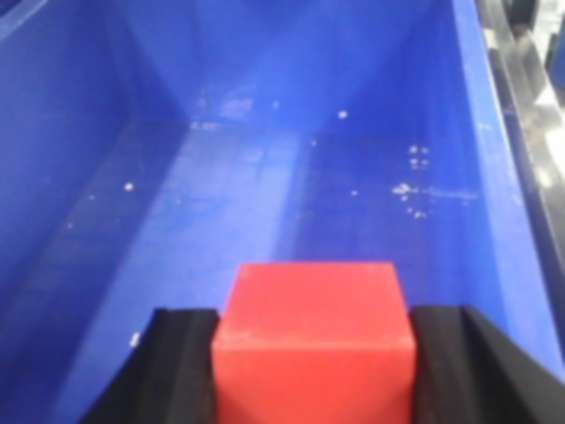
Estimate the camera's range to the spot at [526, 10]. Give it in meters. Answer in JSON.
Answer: {"value_m": 0.815}
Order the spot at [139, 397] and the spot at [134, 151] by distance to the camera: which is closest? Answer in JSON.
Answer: {"value": "spot at [139, 397]"}
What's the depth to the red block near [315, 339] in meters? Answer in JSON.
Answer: {"value_m": 0.094}
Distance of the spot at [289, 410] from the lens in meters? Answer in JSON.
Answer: {"value_m": 0.095}
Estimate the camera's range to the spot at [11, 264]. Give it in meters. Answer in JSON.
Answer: {"value_m": 0.448}
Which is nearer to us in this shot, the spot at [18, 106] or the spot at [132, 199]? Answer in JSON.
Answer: {"value": "spot at [18, 106]"}
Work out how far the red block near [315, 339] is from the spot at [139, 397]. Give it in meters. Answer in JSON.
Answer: {"value_m": 0.027}
